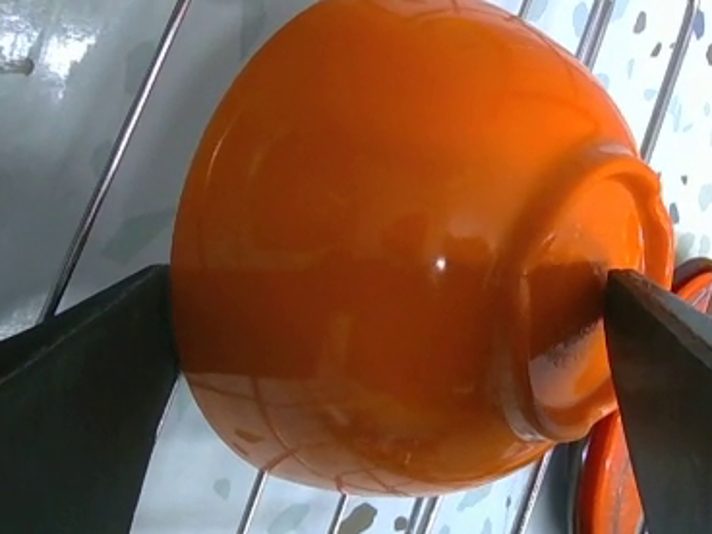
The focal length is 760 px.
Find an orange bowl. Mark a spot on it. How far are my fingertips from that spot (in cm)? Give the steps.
Where the fingertips would meet: pixel (390, 281), depth ≈ 14.8 cm
Orange bowl: pixel (416, 190), depth ≈ 11.6 cm
Ahead = object depth - fingertip depth = 11.6 - 14.8 = -3.2 cm
Right of the fingertips ≈ 0.6 cm
Down from the fingertips ≈ -1.9 cm
Straight-line distance = sqrt(ahead^2 + right^2 + down^2) = sqrt((-3.2)^2 + 0.6^2 + (-1.9)^2) = 3.8 cm
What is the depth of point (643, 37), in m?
0.313
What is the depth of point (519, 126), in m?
0.125
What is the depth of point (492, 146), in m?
0.121
